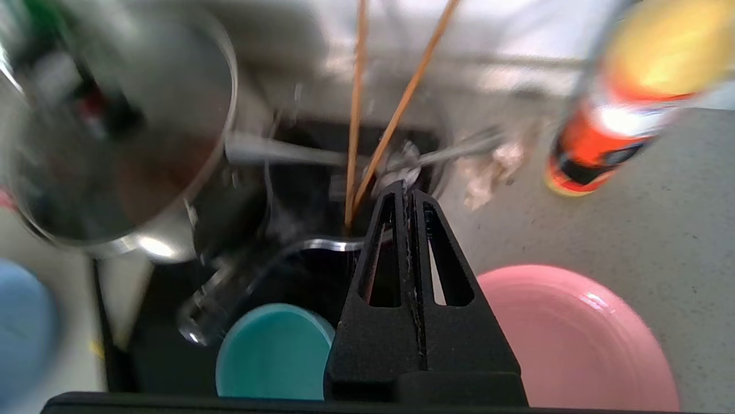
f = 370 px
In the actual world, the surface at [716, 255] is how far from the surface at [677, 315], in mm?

roughly 62 mm

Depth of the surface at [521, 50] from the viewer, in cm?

The camera is 37.0 cm from the surface at [521, 50].

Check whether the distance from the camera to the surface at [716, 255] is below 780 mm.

yes

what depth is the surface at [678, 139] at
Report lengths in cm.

34.3 cm, roughly.

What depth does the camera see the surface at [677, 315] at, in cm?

Maybe 31.0 cm.

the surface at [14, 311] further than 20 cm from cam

yes

